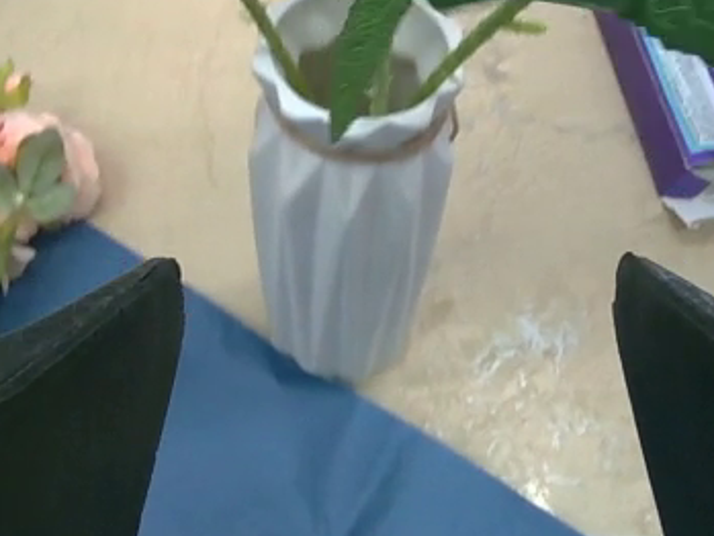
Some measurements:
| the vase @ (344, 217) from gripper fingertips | 0.143 metres |
